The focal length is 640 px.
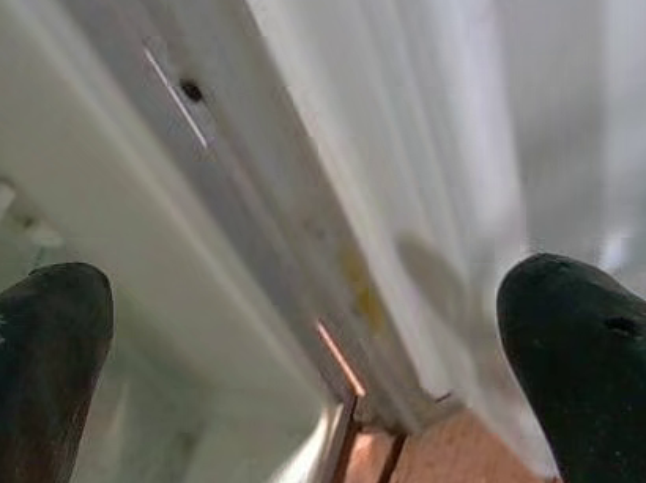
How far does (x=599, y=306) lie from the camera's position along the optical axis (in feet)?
0.27

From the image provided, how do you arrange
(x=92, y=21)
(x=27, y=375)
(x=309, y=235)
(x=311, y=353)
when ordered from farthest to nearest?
(x=311, y=353) > (x=309, y=235) > (x=92, y=21) > (x=27, y=375)

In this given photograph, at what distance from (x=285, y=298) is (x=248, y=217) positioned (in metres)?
0.07

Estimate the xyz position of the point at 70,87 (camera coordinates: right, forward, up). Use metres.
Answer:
(-0.088, 0.219, 0.054)

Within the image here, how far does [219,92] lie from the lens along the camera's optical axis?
0.723ft

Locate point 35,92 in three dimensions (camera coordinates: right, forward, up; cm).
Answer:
(-10.4, 22.5, 5.4)

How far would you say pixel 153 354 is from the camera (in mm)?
396

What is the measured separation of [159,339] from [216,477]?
0.11m

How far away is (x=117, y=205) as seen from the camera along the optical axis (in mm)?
273

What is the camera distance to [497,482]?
0.43 meters

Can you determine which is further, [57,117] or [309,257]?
[309,257]

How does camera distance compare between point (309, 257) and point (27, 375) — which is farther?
point (309, 257)

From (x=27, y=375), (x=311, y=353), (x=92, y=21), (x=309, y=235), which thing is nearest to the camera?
(x=27, y=375)

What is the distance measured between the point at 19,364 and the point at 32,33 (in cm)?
16.9

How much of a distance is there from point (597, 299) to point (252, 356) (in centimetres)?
30.4

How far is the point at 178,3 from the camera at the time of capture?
195 millimetres

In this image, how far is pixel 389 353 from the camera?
363mm

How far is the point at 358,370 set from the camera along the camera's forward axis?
37.4 cm

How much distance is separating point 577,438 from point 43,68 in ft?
0.66

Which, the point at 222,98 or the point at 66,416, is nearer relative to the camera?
the point at 66,416

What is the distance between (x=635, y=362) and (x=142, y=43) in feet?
0.58

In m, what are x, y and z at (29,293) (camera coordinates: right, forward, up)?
(-0.037, 0.078, -0.007)

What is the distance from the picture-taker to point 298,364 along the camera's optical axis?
376 mm
